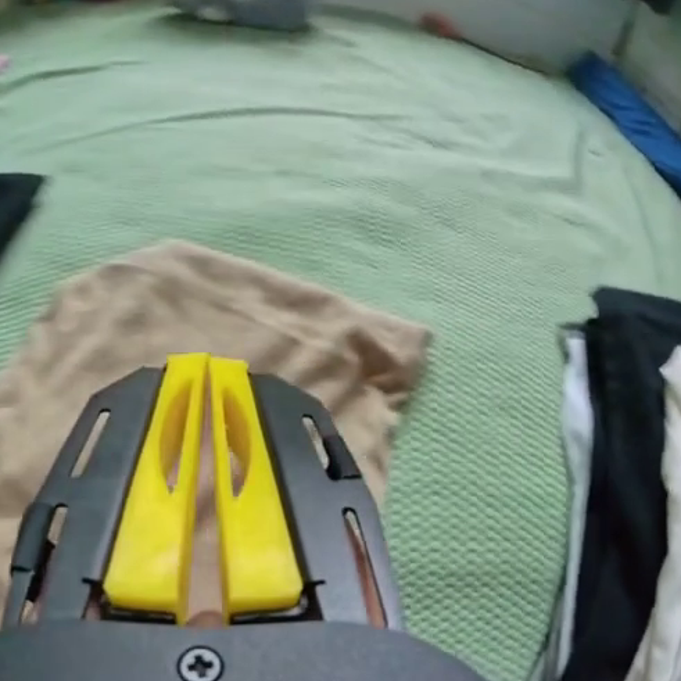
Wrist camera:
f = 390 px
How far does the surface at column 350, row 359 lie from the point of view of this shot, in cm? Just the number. 29.4
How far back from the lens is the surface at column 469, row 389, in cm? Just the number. 31.2
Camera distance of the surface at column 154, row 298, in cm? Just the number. 28.7
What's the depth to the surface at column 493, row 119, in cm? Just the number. 67.9
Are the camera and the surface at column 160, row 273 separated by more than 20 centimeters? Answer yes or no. Yes.
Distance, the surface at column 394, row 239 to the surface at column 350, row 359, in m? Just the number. 0.159
